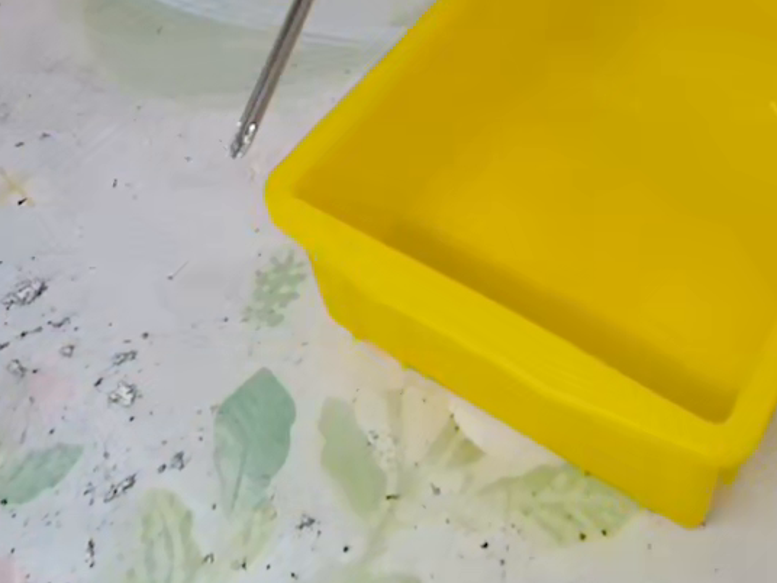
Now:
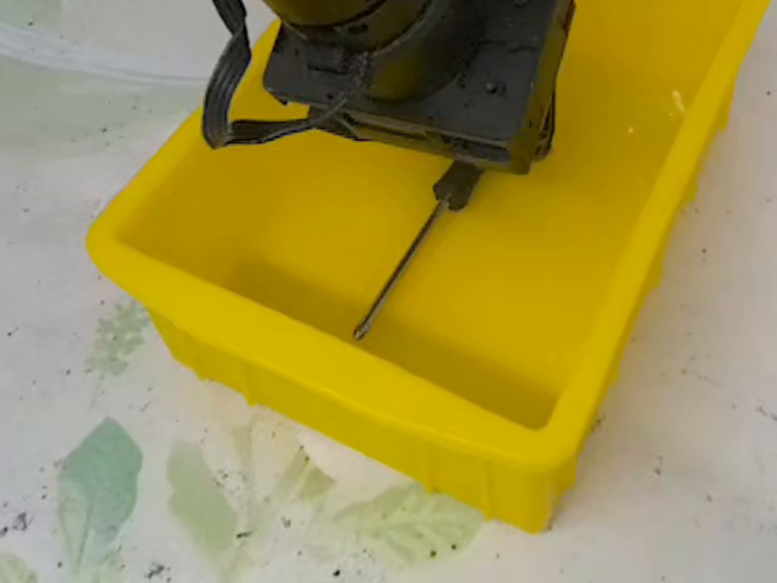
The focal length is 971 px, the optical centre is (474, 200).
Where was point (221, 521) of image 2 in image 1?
[370, 481]
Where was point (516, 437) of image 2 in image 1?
[694, 428]
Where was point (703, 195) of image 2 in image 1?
out of view
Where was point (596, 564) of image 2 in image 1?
[752, 566]
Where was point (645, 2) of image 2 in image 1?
out of view
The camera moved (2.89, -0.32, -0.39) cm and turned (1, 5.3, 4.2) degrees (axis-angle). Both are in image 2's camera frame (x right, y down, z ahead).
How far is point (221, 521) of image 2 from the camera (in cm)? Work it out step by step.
Same point in image 1: (370, 481)
Lens distortion: small, but non-square pixels can throw off triangulation
Estimated depth: about 34.7 cm
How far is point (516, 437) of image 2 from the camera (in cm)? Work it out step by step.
Same point in image 1: (694, 428)
Lens distortion: small, but non-square pixels can throw off triangulation
Estimated depth: about 27.9 cm
